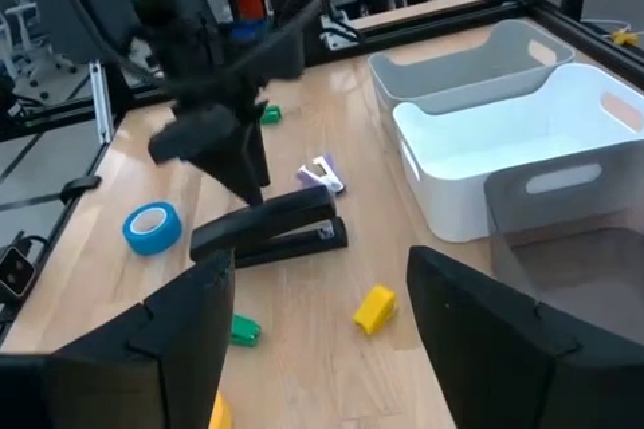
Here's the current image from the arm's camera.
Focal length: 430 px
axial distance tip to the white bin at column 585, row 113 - 0.328 metres
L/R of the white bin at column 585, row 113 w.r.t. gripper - right
